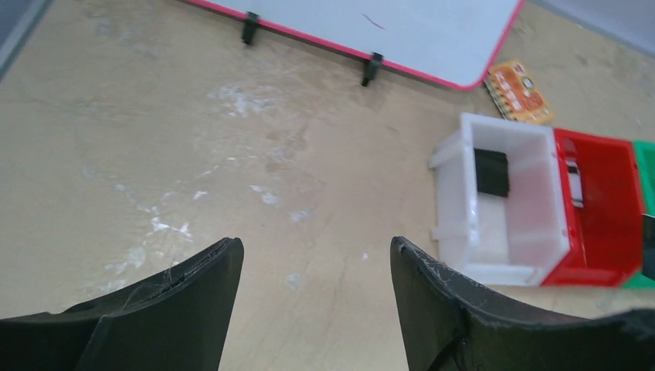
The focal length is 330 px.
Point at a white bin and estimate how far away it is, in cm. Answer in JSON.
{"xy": [501, 235], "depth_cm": 42.3}
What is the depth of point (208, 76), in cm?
38.0
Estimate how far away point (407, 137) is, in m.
0.42
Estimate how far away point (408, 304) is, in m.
0.12
